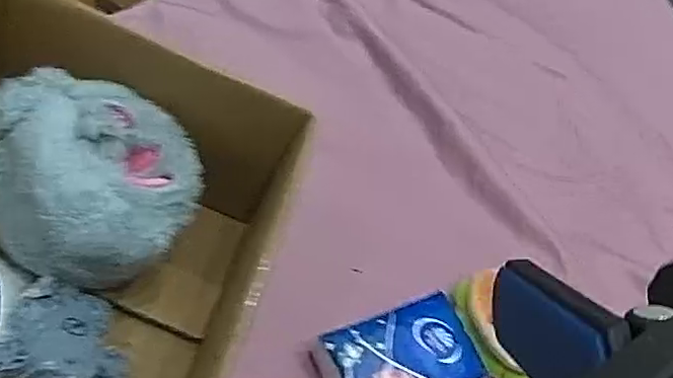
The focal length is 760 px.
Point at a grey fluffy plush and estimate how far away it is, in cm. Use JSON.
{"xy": [90, 185], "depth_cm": 27.0}
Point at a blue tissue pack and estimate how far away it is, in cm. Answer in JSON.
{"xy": [388, 368], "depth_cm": 30.3}
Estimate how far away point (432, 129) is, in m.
0.418
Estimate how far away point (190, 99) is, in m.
0.305
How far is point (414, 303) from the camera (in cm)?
32.9
